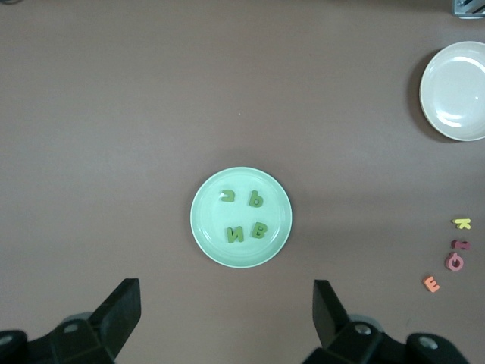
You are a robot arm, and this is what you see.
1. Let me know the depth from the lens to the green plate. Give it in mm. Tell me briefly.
592 mm.
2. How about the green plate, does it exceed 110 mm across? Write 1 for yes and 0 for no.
1
